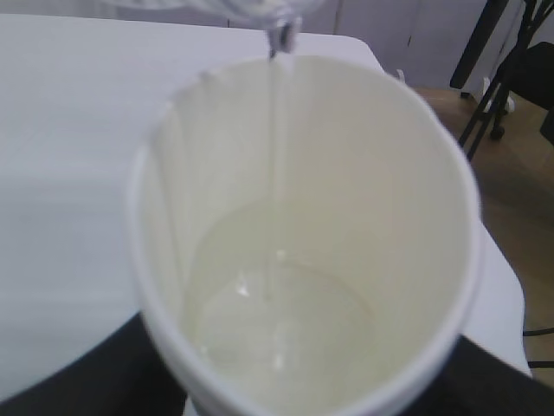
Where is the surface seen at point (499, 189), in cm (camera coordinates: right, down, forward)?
(67.6, -1.4, 130.9)

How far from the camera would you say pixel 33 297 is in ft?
0.64

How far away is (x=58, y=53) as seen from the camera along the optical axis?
15.41 inches

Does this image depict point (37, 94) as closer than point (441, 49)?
Yes

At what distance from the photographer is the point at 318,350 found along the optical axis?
162 millimetres

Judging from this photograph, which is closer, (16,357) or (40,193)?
(16,357)

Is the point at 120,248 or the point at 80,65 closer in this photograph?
the point at 120,248

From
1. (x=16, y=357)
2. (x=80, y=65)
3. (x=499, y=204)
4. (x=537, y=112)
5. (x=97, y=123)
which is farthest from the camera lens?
(x=537, y=112)

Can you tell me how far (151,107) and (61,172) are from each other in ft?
0.31

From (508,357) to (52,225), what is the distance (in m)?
0.24

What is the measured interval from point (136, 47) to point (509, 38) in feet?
4.69

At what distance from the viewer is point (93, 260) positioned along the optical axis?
0.21 meters

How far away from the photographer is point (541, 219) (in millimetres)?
1216

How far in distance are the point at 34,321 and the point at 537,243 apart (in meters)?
1.25

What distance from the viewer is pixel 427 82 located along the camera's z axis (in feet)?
5.20

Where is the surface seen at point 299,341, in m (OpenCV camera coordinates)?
(0.009, 0.057, 0.165)

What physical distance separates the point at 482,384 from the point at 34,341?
0.594 ft

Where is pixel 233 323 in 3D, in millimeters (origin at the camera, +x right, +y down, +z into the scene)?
(-17, 51, 168)

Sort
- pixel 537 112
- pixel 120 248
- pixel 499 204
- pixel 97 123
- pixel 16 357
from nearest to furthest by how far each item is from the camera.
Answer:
pixel 16 357, pixel 120 248, pixel 97 123, pixel 499 204, pixel 537 112

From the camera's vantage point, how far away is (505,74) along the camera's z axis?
3.556 ft

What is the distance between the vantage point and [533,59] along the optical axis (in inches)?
45.03

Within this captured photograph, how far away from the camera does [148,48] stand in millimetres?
418

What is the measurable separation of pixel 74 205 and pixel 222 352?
0.14 metres
